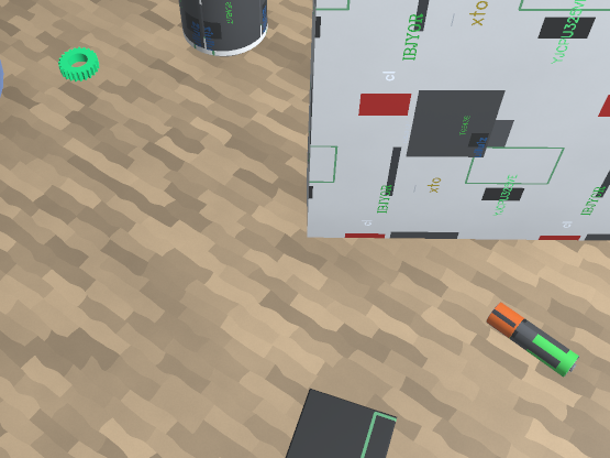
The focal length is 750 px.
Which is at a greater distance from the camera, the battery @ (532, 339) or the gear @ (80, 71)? It's the gear.
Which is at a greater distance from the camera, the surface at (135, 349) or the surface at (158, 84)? It's the surface at (158, 84).
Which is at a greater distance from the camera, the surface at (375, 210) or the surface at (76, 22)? It's the surface at (76, 22).
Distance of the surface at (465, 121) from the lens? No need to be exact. It's 385 millimetres away.
